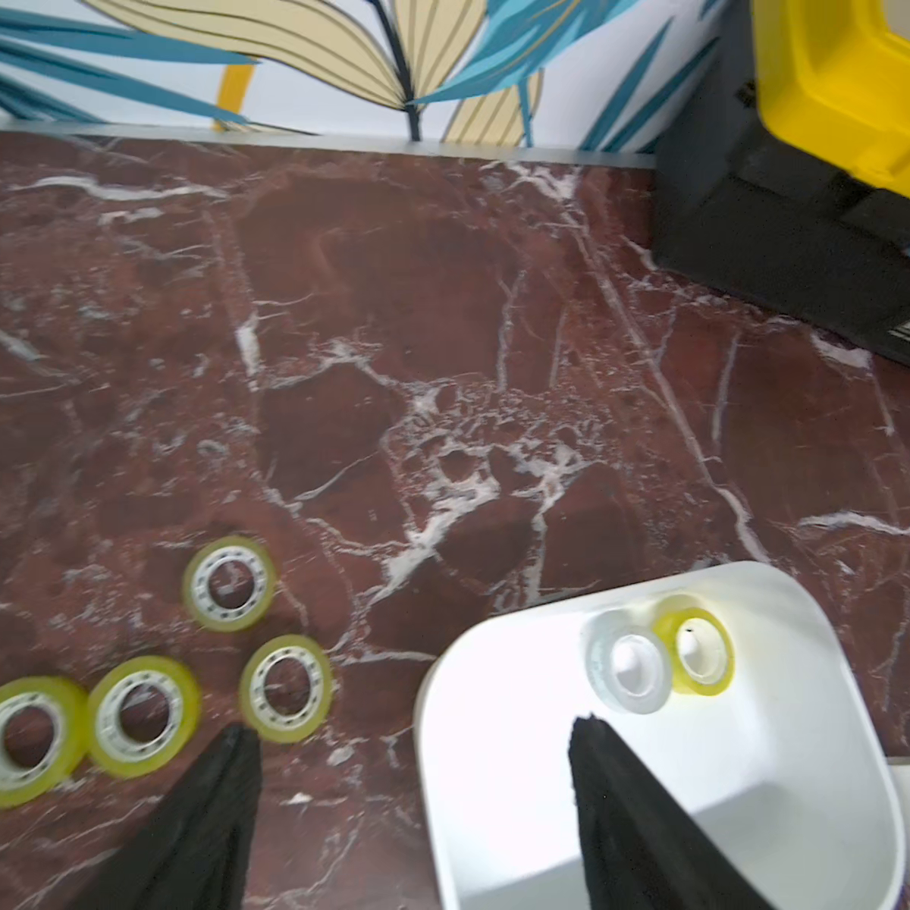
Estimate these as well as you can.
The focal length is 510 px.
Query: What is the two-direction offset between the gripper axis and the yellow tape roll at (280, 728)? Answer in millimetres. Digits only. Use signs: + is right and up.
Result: [-65, -141]
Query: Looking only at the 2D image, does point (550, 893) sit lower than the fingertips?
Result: yes
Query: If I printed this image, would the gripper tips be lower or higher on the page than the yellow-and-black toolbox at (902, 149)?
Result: lower
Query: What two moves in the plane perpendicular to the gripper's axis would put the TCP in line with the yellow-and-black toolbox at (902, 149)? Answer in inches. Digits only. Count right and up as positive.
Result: [11.6, 4.0]
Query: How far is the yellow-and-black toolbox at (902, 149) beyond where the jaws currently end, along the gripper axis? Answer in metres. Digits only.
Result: 0.287
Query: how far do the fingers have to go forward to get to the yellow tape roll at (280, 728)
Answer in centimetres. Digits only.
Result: 10.6
